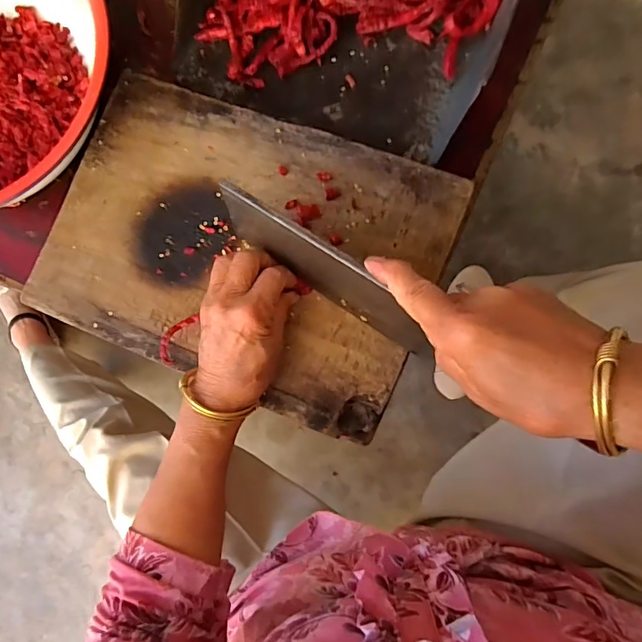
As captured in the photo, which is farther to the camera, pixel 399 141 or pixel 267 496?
pixel 267 496

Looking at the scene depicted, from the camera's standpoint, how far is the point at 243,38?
0.459 m

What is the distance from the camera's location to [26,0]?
1.483ft

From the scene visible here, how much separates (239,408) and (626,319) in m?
0.329

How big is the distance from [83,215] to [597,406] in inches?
16.23

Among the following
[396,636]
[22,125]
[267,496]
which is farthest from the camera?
[267,496]

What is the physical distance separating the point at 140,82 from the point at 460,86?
0.984 feet

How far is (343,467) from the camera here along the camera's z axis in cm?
80.4

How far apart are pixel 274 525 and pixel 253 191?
358 mm

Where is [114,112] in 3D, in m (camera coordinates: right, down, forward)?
(-0.198, -0.195, 0.422)

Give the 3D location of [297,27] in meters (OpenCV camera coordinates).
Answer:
(-0.029, -0.274, 0.453)

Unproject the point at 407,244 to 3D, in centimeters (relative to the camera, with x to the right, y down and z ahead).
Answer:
(6.9, -6.3, 41.5)

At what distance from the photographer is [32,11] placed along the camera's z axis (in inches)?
17.73

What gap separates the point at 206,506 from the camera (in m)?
0.321

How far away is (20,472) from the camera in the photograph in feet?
2.576

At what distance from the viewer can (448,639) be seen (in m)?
0.247

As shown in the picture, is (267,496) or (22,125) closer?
(22,125)

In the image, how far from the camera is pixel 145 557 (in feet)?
0.968

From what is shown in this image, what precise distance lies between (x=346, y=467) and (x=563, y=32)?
0.867 metres

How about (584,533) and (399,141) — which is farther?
(399,141)

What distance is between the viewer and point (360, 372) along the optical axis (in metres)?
0.393

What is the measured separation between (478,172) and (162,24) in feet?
1.151

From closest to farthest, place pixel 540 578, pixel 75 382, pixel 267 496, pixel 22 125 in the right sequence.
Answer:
pixel 540 578 → pixel 22 125 → pixel 267 496 → pixel 75 382
